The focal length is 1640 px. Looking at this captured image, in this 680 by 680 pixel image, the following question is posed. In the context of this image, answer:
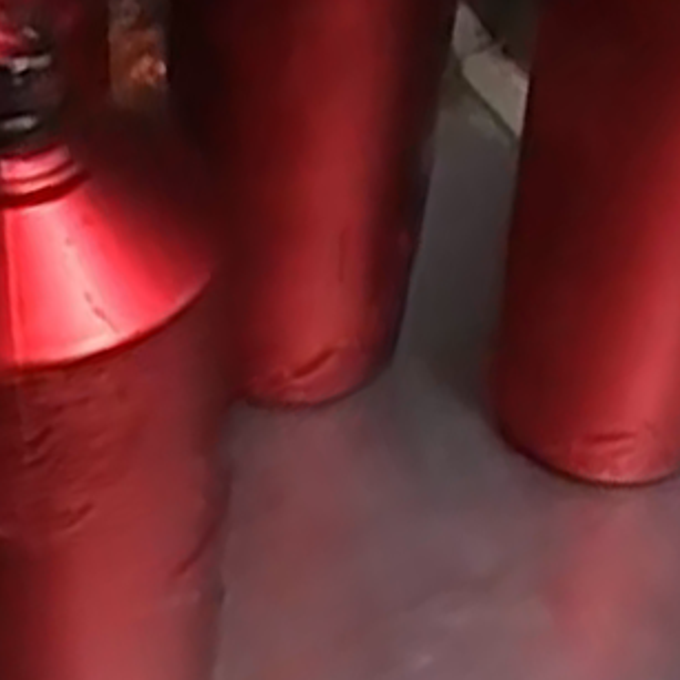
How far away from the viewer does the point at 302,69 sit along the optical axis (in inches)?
18.15

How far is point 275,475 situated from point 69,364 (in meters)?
0.23

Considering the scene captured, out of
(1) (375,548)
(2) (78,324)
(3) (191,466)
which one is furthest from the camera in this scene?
(1) (375,548)

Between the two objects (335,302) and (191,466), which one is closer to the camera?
(191,466)

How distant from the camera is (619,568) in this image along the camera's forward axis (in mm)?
509

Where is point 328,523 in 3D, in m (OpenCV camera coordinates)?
(-0.003, 0.055, 0.497)

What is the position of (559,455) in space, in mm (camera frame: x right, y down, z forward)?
(70, 37, 525)

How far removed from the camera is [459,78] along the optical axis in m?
0.73

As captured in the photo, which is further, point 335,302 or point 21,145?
point 335,302

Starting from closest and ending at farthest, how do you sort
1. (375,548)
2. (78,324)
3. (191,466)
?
1. (78,324)
2. (191,466)
3. (375,548)

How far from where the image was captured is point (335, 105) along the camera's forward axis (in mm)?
474

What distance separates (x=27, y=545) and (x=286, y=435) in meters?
0.23

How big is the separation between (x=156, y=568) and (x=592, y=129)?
0.20 metres

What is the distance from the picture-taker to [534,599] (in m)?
0.49

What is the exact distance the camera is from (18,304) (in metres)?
0.28

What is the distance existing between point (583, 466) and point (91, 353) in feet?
0.89

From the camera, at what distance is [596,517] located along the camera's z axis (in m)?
0.53

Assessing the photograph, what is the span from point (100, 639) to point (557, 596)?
19.4 centimetres

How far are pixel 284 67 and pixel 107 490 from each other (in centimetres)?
18.8

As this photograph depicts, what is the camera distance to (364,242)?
519mm

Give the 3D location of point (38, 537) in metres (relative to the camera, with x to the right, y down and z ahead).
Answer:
(-0.056, 0.036, 0.307)

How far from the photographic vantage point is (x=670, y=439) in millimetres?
523

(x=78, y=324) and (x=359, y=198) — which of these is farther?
(x=359, y=198)
